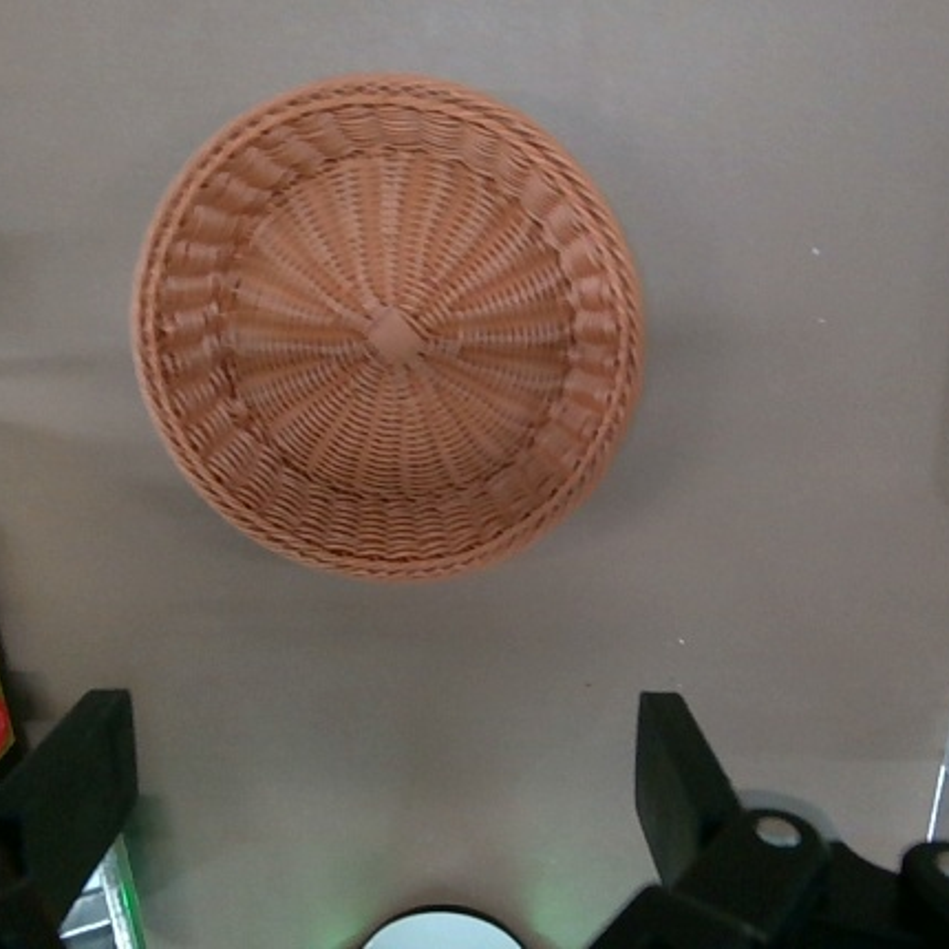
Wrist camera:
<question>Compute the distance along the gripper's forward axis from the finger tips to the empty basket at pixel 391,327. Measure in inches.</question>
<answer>15.0 inches</answer>
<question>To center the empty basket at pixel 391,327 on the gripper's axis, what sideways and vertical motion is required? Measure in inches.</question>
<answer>Left 1.0 inches, then up 2.1 inches</answer>
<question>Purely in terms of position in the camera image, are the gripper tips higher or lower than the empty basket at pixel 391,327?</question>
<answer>Lower</answer>
